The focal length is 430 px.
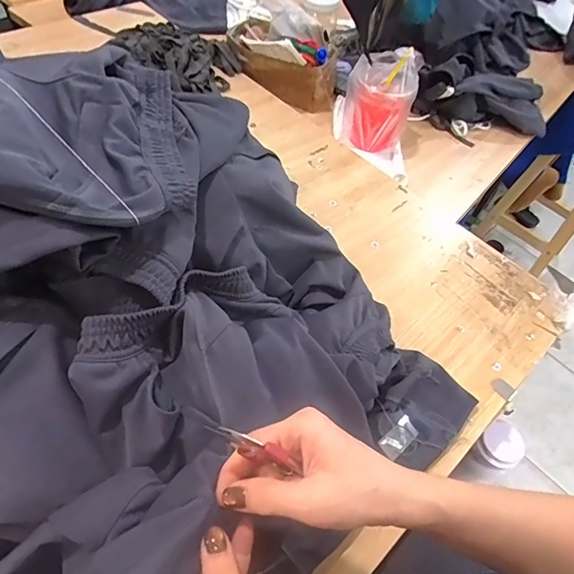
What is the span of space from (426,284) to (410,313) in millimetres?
63

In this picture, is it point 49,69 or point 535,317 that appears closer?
point 49,69

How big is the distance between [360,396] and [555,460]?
3.808 feet

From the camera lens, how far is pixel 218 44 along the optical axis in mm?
911

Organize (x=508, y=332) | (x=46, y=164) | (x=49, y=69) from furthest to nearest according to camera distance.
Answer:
(x=508, y=332) → (x=49, y=69) → (x=46, y=164)

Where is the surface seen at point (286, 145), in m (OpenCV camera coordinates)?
(-0.002, -0.262, 0.792)

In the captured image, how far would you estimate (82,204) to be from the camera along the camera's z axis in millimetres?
313

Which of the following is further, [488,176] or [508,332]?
[488,176]

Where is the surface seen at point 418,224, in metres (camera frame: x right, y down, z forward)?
(0.221, -0.105, 0.717)

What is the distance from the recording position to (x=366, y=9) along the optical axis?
779 millimetres

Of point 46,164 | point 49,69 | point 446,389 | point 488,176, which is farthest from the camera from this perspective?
point 488,176

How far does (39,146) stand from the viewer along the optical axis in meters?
0.335

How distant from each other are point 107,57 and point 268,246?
25.0 centimetres

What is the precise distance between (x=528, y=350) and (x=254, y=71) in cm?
74.7

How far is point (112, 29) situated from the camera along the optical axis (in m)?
0.954

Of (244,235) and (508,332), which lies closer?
(244,235)

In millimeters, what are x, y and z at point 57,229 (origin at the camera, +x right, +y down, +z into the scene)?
(-167, -42, 312)

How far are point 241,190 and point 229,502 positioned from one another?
0.980 feet

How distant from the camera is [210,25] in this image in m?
1.100

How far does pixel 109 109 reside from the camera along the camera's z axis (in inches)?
15.01

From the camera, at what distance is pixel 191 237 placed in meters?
0.391

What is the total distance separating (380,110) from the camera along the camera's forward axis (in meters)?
0.793

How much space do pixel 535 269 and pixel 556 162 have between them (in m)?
0.389
